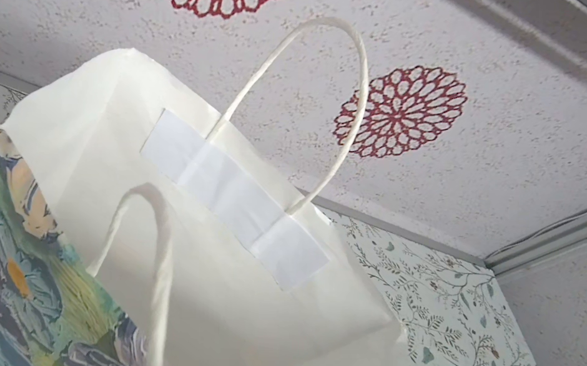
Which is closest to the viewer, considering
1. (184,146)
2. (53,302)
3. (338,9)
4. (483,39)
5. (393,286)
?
(53,302)

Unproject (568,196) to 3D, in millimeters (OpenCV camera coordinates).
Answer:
(432, 20, 915)

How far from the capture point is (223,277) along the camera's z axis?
11.52 inches

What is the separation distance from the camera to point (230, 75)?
574mm

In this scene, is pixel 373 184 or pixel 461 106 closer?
pixel 461 106

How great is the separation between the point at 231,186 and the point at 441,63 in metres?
0.45

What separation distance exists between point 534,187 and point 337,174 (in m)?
0.33

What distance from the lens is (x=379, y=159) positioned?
76.6 centimetres

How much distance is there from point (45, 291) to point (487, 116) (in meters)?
0.69

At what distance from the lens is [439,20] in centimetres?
58.4

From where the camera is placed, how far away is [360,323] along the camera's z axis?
273 mm

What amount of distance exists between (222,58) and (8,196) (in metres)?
0.43

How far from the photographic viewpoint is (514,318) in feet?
3.33

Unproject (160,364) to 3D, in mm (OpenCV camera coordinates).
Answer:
(-28, 36, 86)

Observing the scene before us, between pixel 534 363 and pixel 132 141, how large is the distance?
34.08 inches

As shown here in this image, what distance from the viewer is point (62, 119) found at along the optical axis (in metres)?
0.21

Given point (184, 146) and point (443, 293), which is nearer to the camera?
point (184, 146)

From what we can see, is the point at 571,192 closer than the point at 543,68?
No

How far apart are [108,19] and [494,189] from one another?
0.70 metres

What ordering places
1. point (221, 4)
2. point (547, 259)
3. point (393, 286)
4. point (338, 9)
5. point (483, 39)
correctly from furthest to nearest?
point (547, 259) > point (393, 286) > point (483, 39) > point (338, 9) > point (221, 4)

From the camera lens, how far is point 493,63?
2.143 feet

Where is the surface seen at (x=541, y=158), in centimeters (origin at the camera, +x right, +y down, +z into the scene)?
(35.6, -3.8, 82.2)

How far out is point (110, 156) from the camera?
255 mm
